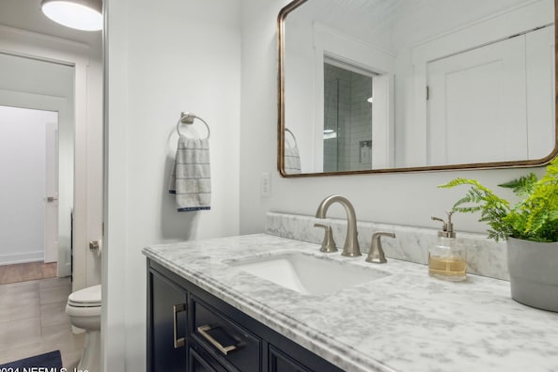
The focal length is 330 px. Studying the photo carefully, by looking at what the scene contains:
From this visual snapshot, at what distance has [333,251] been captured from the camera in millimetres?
1152

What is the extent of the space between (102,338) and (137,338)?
14cm

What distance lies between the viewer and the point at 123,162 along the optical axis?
1446 mm

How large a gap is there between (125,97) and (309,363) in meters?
1.34

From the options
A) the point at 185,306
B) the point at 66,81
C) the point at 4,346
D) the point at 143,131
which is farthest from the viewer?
the point at 66,81

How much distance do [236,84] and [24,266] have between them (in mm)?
4106

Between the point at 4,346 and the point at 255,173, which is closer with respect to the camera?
the point at 255,173

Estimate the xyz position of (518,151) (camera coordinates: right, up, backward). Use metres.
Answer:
(0.60, 0.09, -0.82)

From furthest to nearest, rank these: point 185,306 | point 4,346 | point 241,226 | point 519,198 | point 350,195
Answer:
point 4,346 → point 241,226 → point 350,195 → point 185,306 → point 519,198

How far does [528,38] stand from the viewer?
0.80 metres

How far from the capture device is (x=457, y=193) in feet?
3.06

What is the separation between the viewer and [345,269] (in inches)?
39.9

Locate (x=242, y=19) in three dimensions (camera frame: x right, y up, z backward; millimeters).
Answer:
(-198, 916, -1842)

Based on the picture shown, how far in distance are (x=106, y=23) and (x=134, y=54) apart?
0.16 m

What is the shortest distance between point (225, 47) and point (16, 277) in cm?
368

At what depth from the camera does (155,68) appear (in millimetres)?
1542

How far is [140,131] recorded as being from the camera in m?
1.50

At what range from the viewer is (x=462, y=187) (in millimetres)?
923

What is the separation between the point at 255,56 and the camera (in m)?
1.74

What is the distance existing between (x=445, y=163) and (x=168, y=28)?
136 centimetres

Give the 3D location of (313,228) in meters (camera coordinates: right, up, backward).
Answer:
(0.14, -0.17, -1.35)

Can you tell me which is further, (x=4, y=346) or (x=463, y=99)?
(x=4, y=346)
